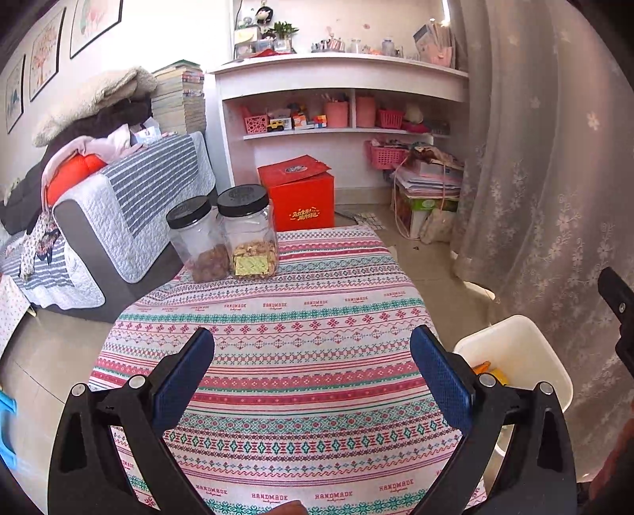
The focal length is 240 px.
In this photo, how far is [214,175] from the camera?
1132mm

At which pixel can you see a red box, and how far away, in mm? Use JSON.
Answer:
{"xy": [301, 190], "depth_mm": 880}

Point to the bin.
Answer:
[514,357]

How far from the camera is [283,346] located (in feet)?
1.146

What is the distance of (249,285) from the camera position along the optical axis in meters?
0.450

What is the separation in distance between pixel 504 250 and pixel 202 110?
4.438ft

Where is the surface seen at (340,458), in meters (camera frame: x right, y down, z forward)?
(0.032, 0.227, 0.212)

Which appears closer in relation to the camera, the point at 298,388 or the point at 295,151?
the point at 298,388

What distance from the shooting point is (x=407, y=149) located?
96.4 centimetres

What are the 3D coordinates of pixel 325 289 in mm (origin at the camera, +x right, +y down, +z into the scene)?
(23, 48, 434)

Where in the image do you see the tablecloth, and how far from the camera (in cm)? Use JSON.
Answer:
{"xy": [301, 357], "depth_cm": 33.4}

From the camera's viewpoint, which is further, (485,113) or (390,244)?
(390,244)

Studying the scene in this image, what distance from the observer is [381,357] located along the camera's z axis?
322 mm

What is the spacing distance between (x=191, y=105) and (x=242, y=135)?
0.937ft

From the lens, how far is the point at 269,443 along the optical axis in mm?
231

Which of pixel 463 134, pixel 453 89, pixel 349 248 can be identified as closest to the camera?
pixel 349 248

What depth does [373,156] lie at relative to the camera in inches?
41.35

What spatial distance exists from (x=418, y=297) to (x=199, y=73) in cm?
122.4

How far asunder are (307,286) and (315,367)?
15.8 centimetres

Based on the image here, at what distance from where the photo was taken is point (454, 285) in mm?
778
